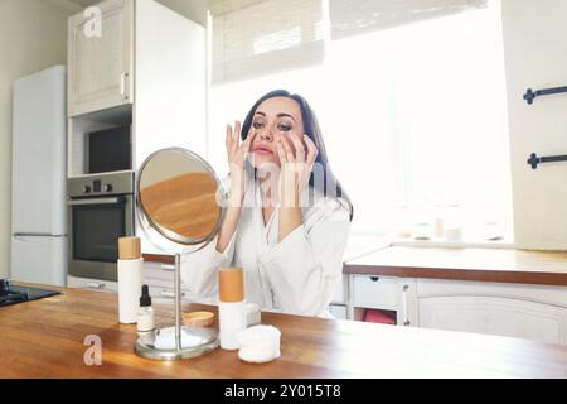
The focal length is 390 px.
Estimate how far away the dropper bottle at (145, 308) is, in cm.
73.5
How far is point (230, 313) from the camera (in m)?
0.66
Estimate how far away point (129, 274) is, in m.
0.82
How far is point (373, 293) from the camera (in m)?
1.44
